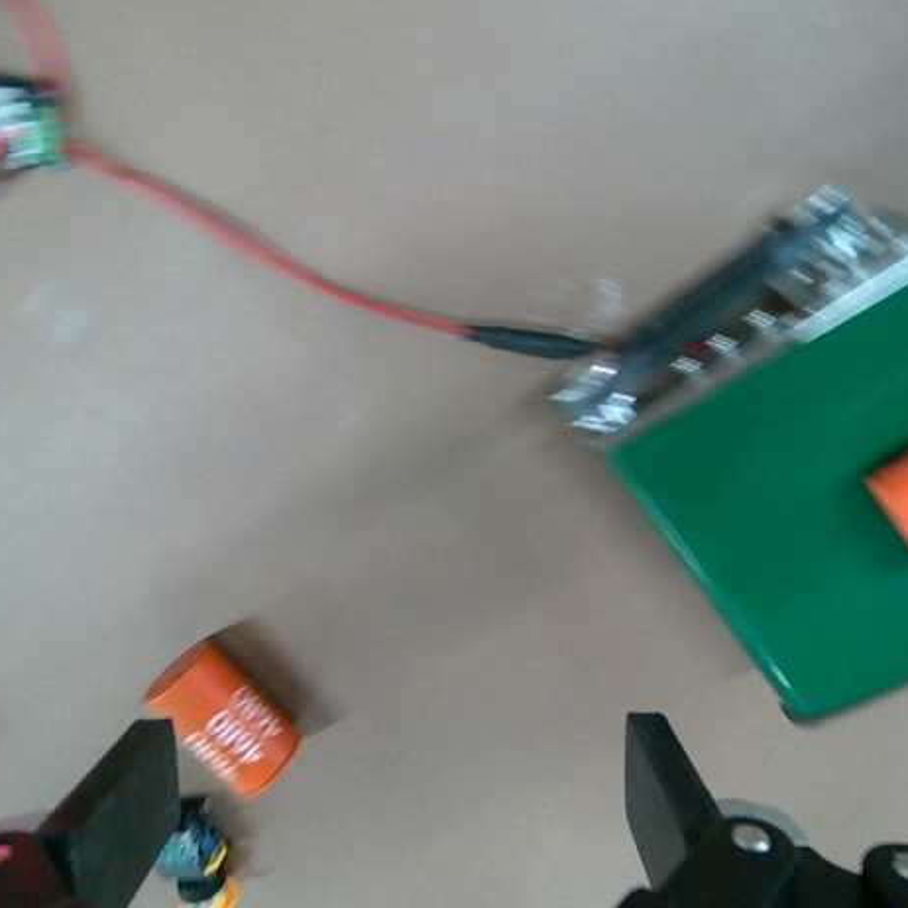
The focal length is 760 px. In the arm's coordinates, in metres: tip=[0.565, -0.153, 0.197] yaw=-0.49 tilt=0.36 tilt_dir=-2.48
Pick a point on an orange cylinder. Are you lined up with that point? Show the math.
Orange cylinder: pixel (223, 716)
Where the gripper would land: (497, 399)
Error right in the image ≈ -0.143 m
Error up in the image ≈ -0.172 m
Image right, in the arm's axes = (cos(yaw), sin(yaw)) = (cos(-0.49), sin(-0.49)) = (0.882, -0.471)
Image up, in the arm's axes = (-sin(yaw), cos(yaw)) = (0.471, 0.882)
Move = error right * image right + error up * image up = -0.143 * (0.882, -0.471) + (-0.172) * (0.471, 0.882) = (-0.207, -0.084) m
Goal = tip + move = (0.565, -0.153) + (-0.207, -0.084) = (0.358, -0.237) m
Distance to move = sqrt((-0.207)^2 + (-0.084)^2) = 0.223 m
Lined up (within 0.02 m)? 0.223 >= 0.02, so no
